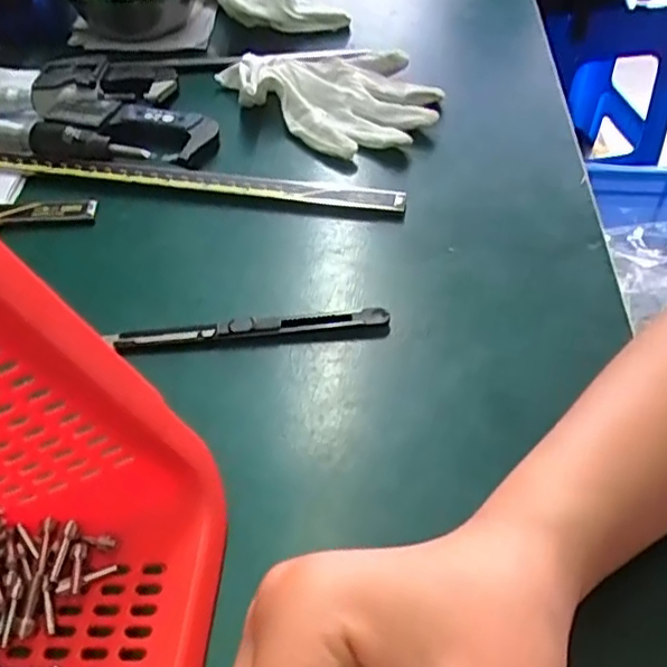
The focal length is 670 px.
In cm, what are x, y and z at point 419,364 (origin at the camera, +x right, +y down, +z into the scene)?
(4.3, 1.5, 33.2)

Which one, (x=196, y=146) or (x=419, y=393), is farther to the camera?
(x=196, y=146)

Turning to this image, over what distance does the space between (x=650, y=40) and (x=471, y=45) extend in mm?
760

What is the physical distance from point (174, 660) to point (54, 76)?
0.381 m

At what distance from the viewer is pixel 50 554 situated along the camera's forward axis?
0.847 ft

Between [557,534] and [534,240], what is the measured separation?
23.4 cm

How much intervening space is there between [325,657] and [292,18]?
18.21 inches

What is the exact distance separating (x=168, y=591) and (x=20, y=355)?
0.104 metres

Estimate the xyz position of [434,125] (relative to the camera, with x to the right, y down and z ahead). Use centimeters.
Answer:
(6.7, -13.7, 44.1)

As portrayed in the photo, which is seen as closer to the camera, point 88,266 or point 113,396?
point 113,396

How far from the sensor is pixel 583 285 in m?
0.358

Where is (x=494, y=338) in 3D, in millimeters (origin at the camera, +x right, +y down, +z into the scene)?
(81, 3, 338)

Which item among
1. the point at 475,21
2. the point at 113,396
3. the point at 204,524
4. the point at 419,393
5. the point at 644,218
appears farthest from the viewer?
the point at 644,218

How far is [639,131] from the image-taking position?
5.010 ft

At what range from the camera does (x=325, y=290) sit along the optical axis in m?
0.370

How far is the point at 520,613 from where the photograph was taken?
16.4 centimetres

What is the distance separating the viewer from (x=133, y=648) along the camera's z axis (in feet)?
0.770

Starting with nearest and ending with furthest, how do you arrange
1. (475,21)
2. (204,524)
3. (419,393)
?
(204,524), (419,393), (475,21)

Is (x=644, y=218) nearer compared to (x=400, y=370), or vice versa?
(x=400, y=370)

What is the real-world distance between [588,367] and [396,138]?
19.5 centimetres

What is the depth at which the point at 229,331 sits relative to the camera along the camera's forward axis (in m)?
0.332

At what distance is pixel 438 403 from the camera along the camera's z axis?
314 mm

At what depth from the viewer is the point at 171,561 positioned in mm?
252
